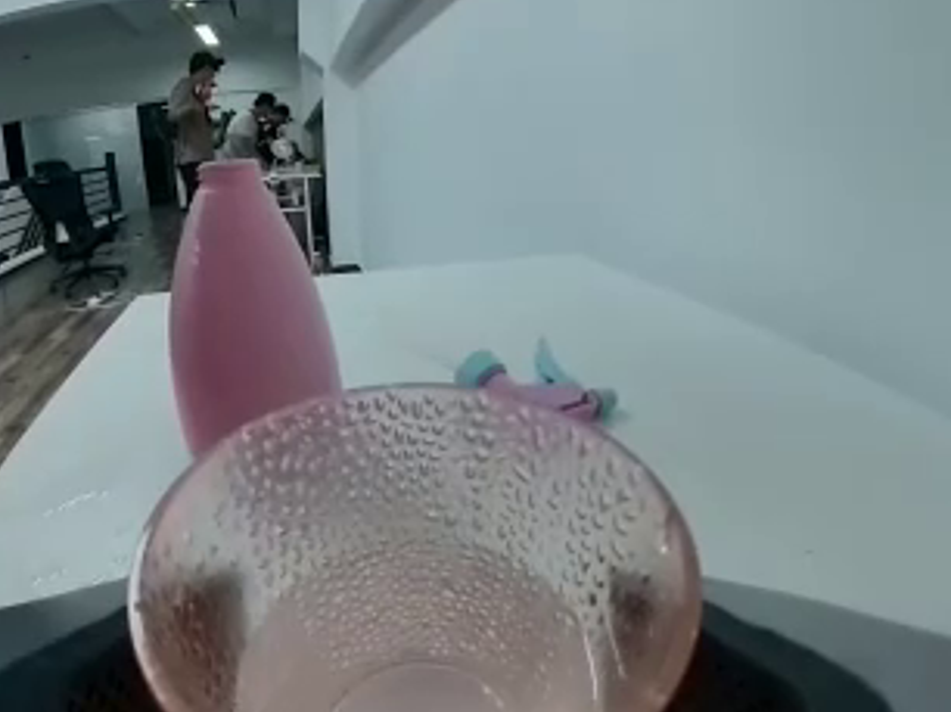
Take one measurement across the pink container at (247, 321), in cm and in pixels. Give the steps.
Physical size ≈ 6.8 cm
Edges: (168, 318), (312, 282)
Apparent size = √((312 - 168)² + (318 - 282)²) = 148 px
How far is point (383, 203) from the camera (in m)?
2.394
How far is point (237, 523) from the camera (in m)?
0.073
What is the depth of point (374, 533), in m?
0.094
